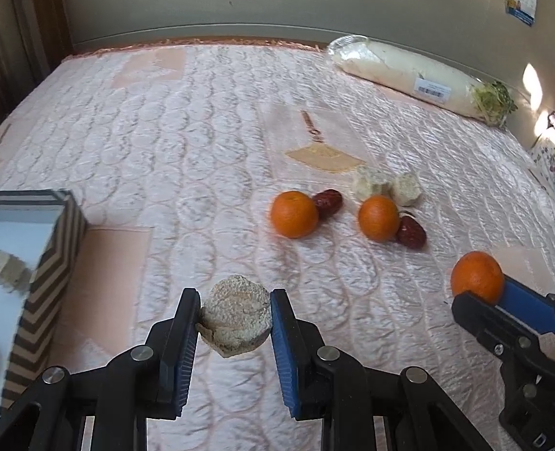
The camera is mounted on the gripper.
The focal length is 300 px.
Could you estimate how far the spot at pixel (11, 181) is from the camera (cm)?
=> 20.2
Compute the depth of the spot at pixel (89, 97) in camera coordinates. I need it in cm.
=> 30.6
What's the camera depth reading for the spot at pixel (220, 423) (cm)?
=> 12.5
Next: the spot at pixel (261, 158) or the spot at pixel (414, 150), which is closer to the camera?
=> spot at pixel (261, 158)
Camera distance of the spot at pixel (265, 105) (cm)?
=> 31.7
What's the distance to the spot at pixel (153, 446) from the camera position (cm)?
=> 10.9
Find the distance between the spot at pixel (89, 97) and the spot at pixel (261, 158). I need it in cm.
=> 25.9
